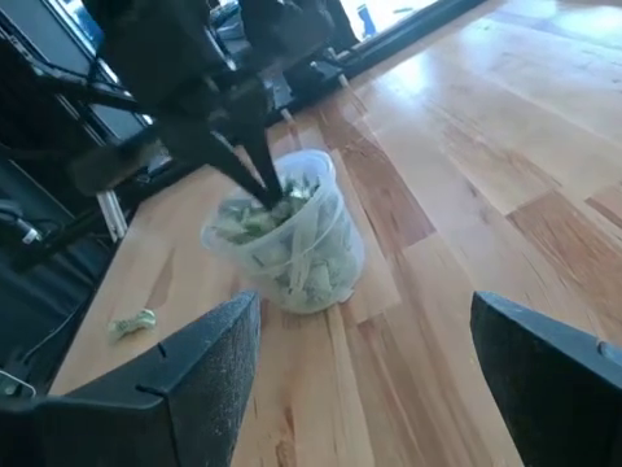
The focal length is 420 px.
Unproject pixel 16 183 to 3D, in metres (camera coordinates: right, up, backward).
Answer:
(-1.196, 0.203, -1.755)

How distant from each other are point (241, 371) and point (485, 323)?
0.184 feet

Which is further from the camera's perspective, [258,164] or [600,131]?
[600,131]

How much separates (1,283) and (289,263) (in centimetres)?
192.1

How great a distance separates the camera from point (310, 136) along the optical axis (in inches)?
23.10

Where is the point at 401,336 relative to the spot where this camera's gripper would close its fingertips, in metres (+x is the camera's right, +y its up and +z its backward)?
(0.040, -0.045, -0.149)

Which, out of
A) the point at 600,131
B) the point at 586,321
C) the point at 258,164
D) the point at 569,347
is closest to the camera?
the point at 569,347

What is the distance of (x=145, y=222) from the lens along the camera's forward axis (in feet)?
2.20

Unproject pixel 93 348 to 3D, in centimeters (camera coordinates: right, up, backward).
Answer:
(-22.4, -11.9, -44.5)

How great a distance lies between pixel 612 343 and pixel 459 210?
14.5cm

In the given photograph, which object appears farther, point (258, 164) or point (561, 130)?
point (561, 130)

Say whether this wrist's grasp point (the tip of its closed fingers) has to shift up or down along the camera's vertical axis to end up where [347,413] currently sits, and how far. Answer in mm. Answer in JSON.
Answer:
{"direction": "down", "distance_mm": 83}

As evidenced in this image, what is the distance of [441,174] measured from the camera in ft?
1.19

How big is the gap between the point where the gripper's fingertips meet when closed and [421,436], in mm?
133

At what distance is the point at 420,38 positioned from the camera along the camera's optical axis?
674mm

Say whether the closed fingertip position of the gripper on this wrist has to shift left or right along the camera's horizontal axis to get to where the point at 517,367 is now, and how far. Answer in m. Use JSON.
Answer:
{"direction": "right", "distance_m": 0.026}

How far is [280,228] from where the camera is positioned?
0.26 metres

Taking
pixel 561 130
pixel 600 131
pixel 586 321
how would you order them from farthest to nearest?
pixel 561 130 > pixel 600 131 > pixel 586 321

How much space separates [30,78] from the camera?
614 mm

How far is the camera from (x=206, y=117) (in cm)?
24.9

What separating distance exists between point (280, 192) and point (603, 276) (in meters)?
0.19

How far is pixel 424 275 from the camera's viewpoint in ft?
0.93

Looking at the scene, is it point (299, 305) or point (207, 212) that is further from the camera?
point (207, 212)

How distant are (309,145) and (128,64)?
13.69 inches

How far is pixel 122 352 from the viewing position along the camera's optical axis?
411mm

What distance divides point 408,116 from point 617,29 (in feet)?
0.70

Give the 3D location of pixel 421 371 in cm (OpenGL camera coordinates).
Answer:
(6.2, -7.7, -23.2)
